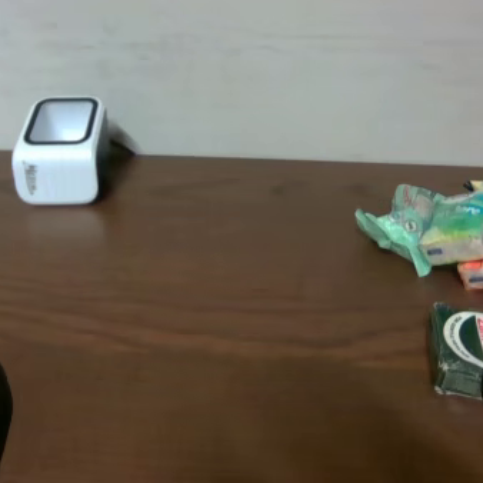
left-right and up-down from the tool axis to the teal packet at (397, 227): Right: 145 millimetres and down: 107 millimetres.
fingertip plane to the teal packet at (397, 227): 310 millimetres.
